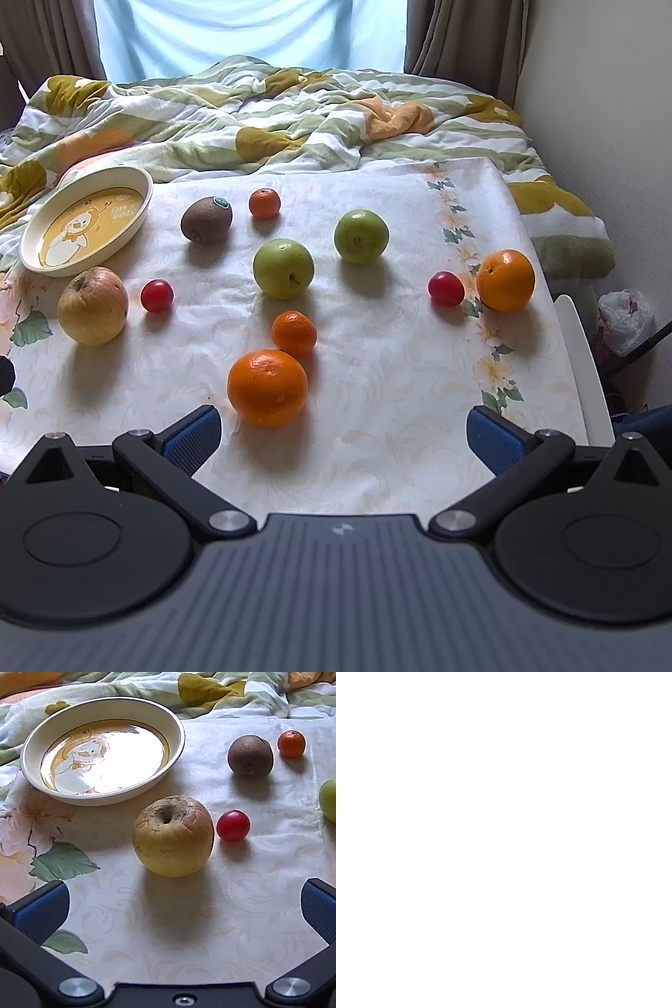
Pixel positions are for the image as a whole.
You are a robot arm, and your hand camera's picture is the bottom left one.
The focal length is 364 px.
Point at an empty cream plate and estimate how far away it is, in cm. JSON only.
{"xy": [39, 748], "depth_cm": 42.6}
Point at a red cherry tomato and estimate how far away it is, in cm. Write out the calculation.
Location: (234, 824)
Edges: (233, 810), (233, 842)
Span in the image = 842 - 810 = 32 px
Actual span ≈ 3.1 cm
Depth = focal length · actual span / span in the image = 364 · 3.1 / 32 = 35.3 cm
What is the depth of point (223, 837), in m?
0.34
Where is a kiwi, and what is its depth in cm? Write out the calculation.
Location: (250, 756)
Edges: (227, 757), (273, 757)
Span in the image = 273 - 227 = 46 px
Actual span ≈ 5.1 cm
Depth = focal length · actual span / span in the image = 364 · 5.1 / 46 = 40.4 cm
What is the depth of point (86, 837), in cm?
35.2
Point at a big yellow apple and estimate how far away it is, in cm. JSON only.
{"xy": [174, 836], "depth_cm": 28.2}
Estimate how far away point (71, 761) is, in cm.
42.5
